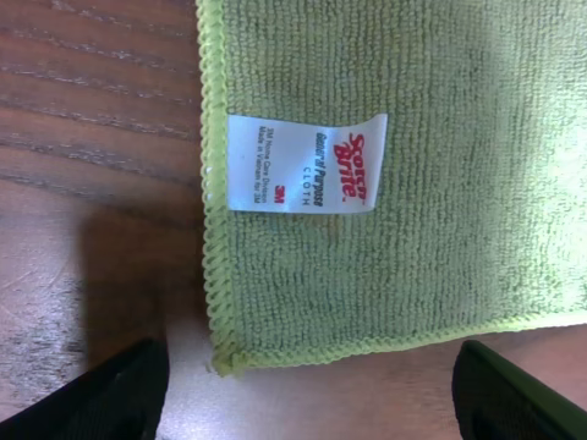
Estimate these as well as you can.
<question>For a student exercise: find the displacement, in the gripper frame, from the fingertips to the small white tag. Use mm.</question>
<answer>0mm to the right / 43mm up / 16mm forward</answer>
<question>Is the green cloth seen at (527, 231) left or right of the gripper, and by how much? Use mm.</question>
<answer>61mm to the right</answer>
<question>Gripper-frame vertical error to the green cloth? Use mm.</question>
<answer>22mm up</answer>
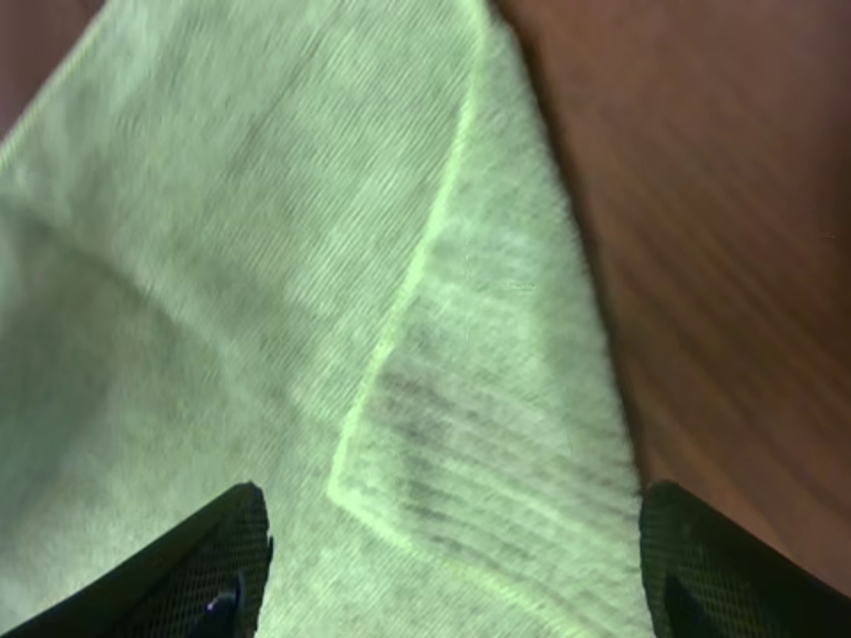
<question>Is the green cloth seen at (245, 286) left or right of the gripper, and by how much? Use mm.</question>
<answer>72mm to the left</answer>
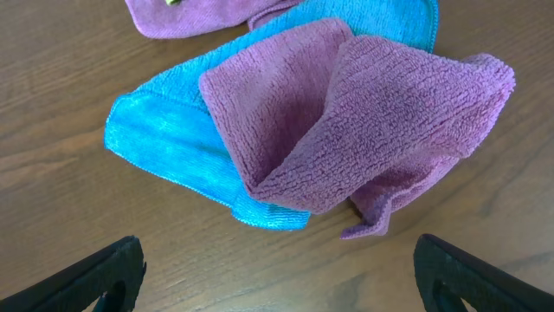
<question>Is the purple cloth seen at (195, 17) left or right of the gripper, and by how much? Use mm.</question>
<answer>72mm to the left</answer>
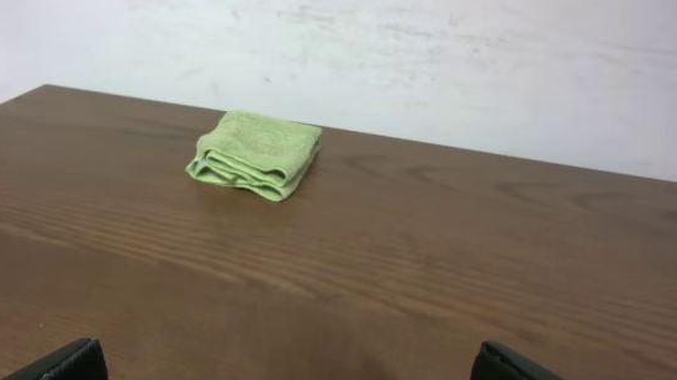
<question>Is the green cloth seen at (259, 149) left or right of the gripper, and by how much? Use mm.</question>
<answer>31mm to the left</answer>
